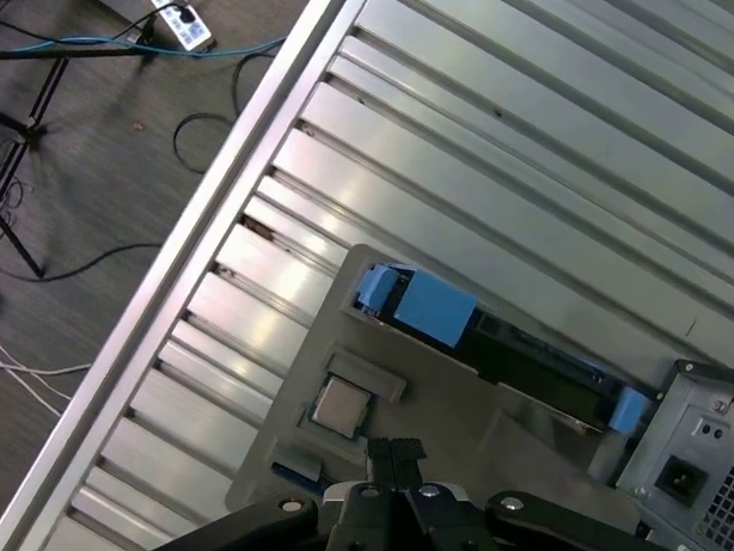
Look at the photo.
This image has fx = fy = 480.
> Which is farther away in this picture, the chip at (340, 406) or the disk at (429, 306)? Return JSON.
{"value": "chip"}
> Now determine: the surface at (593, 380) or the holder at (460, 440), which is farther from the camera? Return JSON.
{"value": "holder at (460, 440)"}
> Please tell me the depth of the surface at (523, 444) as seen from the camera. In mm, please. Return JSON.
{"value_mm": 278}
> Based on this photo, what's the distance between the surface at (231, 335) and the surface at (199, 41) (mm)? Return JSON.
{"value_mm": 1094}
